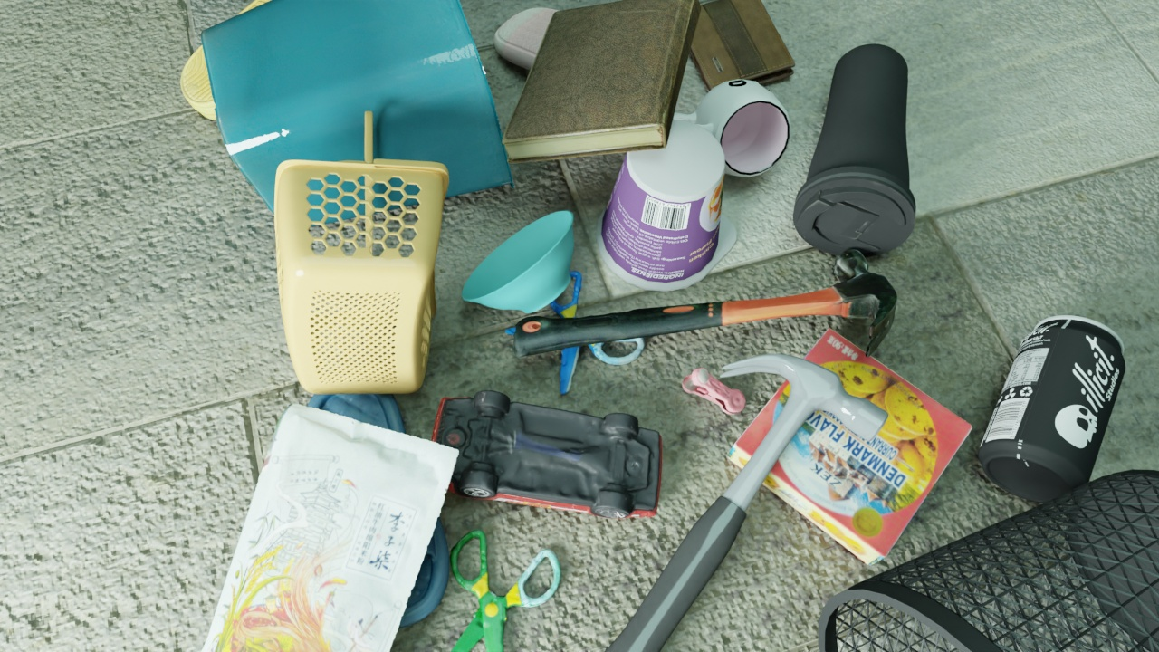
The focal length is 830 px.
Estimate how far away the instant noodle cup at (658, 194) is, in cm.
74.8
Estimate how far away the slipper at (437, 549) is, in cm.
65.2
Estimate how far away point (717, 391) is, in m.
0.71
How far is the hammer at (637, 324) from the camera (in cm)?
72.2
